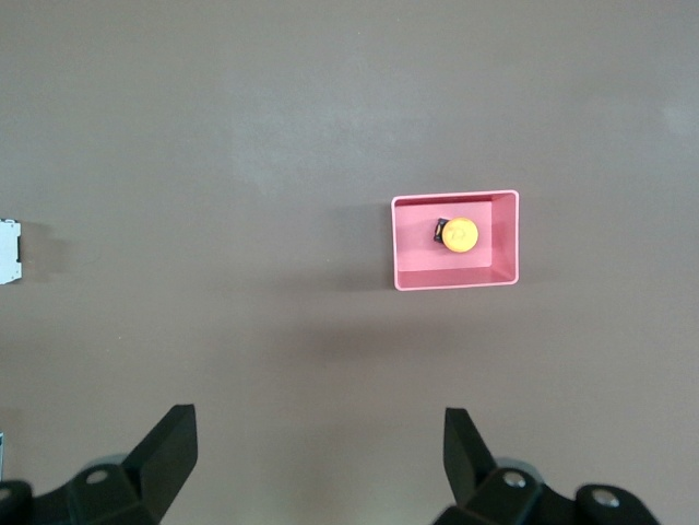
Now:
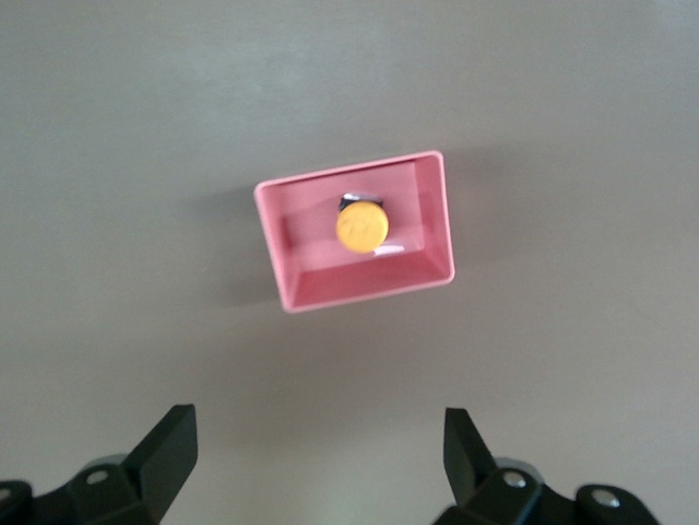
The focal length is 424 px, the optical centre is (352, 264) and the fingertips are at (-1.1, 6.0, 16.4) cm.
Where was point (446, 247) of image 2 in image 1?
[513, 259]
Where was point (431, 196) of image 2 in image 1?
[505, 224]
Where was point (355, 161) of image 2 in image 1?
[456, 191]
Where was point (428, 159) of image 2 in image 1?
[508, 195]
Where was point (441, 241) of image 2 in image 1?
[510, 255]
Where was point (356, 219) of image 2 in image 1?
[458, 228]
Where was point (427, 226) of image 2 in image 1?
[496, 248]
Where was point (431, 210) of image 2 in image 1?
[503, 234]
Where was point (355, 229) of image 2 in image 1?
[456, 234]
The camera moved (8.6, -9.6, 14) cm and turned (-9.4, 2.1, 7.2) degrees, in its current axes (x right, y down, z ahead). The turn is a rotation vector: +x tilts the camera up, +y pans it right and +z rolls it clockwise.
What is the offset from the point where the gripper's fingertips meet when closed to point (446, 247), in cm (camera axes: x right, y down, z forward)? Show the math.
Same point in image 1: (513, 259)
Lens distortion: small
Without the rotation = (513, 259) rotated by (9.4, -2.1, -7.2) degrees = (492, 170)
Parallax in y = 170 - 247 = -77 px
Pixels from centre = 170 - 264 = -94 px
Depth = (focal length * move down - pixels from centre * move ahead) / parallax = (424 * (-9.6) - (-94) * 14) / (-77) = (-4070.4 - (-1316)) / (-77) = -2754.4 / (-77) = 35.8 cm
Right of the camera = (x - centre x) * depth / focal length = (446 - 352) * 35.8 / 424 = 7.9 cm
Down from the camera = (y - centre y) * depth / focal length = (247 - 264) * 35.8 / 424 = -1.4 cm
Offset = (right, down, depth) - fingertips = (7.9, -1.4, 35.8) - (-1.1, 6.0, 16.4) = (9.0, -7.4, 19.4) cm
Between the fingers? no
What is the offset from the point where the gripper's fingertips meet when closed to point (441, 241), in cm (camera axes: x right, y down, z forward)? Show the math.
Same point in image 1: (510, 255)
Lens distortion: small
Without the rotation = (510, 255) rotated by (9.4, -2.1, -7.2) degrees = (489, 166)
Parallax in y = 166 - 241 = -75 px
Pixels from centre = 166 - 264 = -98 px
Depth = (focal length * move down - pixels from centre * move ahead) / parallax = (424 * (-9.6) - (-98) * 14) / (-75) = (-4070.4 - (-1372)) / (-75) = -2698.4 / (-75) = 36.0 cm
Right of the camera = (x - centre x) * depth / focal length = (441 - 352) * 36.0 / 424 = 7.6 cm
Down from the camera = (y - centre y) * depth / focal length = (241 - 264) * 36.0 / 424 = -2.0 cm
Offset = (right, down, depth) - fingertips = (7.6, -2.0, 36.0) - (-1.1, 6.0, 16.4) = (8.7, -8.0, 19.6) cm
Between the fingers? no
